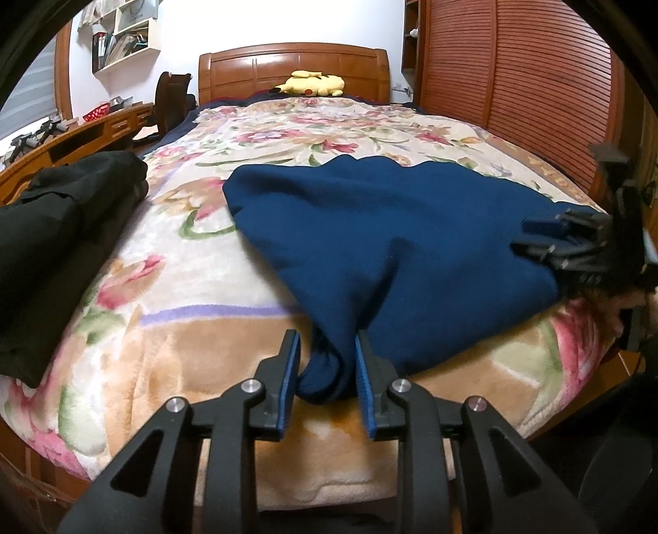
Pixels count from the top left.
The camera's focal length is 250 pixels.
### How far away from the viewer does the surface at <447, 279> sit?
15.0 cm

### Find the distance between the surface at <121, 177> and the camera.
22.9 cm

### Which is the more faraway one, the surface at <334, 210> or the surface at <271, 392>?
the surface at <334, 210>

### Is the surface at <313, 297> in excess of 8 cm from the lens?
yes

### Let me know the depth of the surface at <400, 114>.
117.4 cm

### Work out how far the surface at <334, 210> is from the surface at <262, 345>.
13.4 cm

